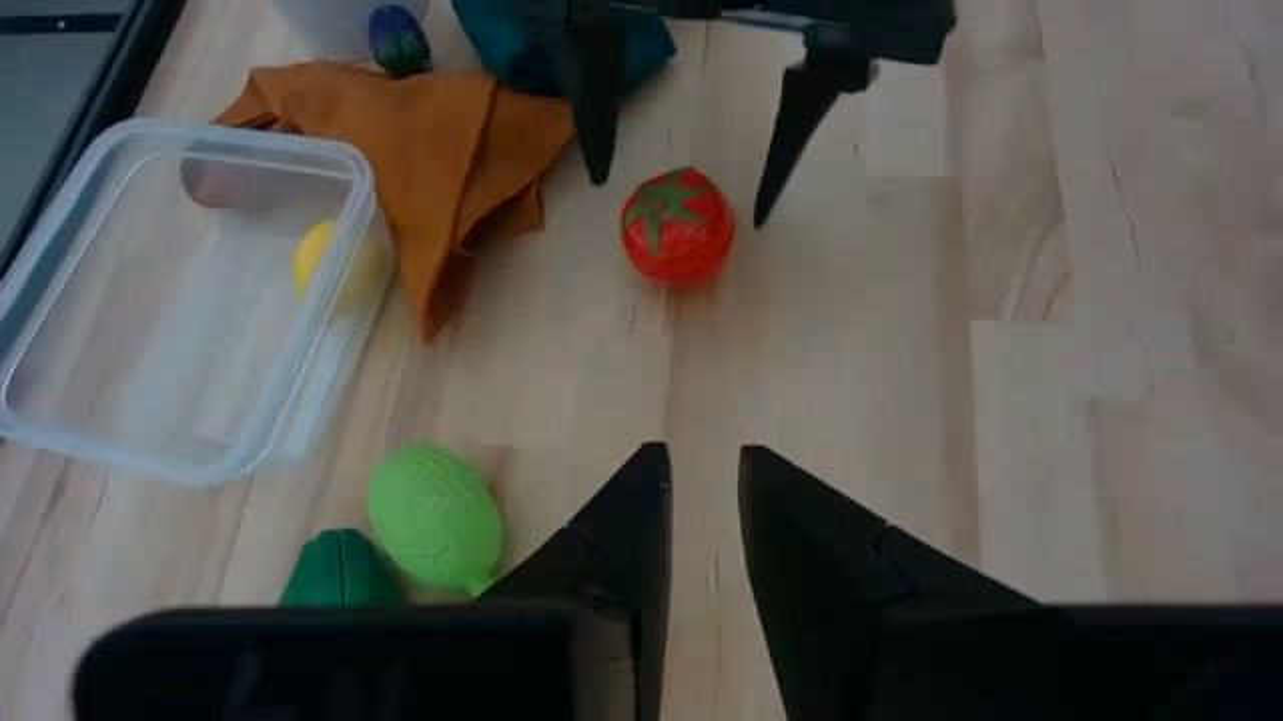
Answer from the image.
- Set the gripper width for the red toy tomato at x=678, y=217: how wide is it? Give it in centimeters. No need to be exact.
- Roughly 5 cm
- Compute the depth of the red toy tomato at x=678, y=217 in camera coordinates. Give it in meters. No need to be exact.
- Roughly 0.29 m
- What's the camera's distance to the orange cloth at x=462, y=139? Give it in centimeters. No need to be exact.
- Roughly 33 cm
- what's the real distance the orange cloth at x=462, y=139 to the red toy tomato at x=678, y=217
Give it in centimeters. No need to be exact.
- Roughly 12 cm
